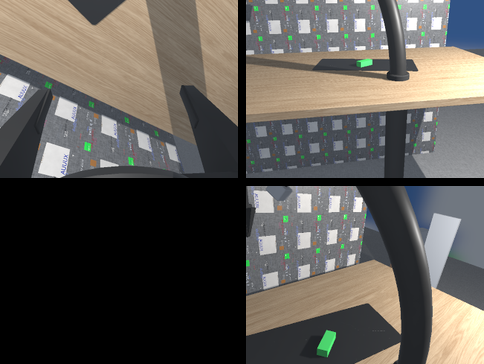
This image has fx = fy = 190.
Measured in 3D, the distance from point <23, 48> to point <152, 1> is 13 inches.
Point <210, 53> appears at a camera distance of 19 inches.
In camera coordinates, point <181, 58> has a depth of 19 inches.
